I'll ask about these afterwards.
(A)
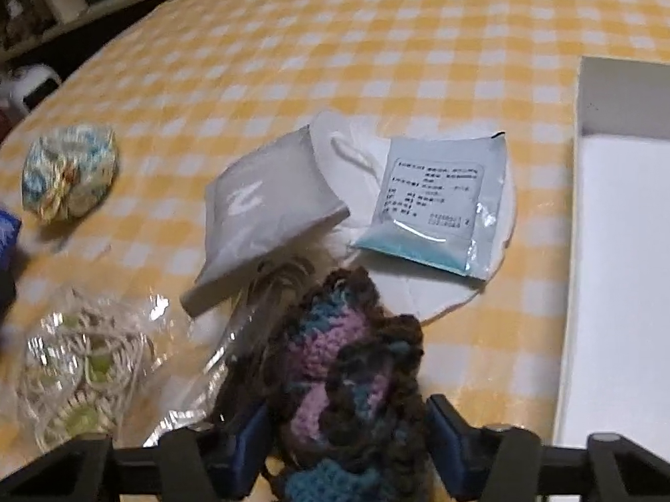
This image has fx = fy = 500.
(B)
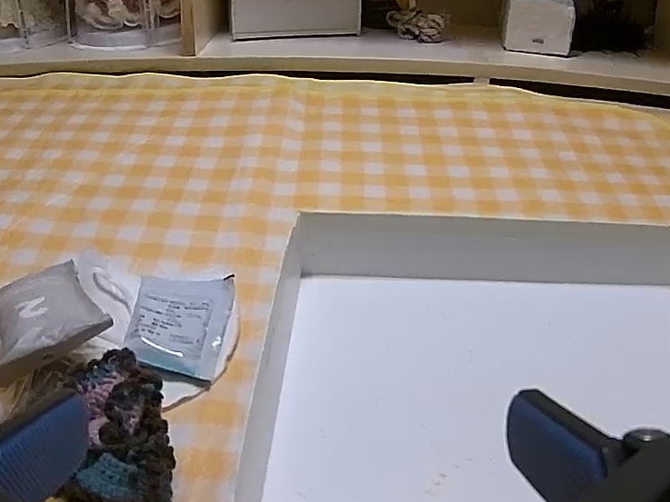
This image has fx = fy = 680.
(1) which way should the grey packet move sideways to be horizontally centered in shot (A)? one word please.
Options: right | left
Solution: left
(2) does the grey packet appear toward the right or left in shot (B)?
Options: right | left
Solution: left
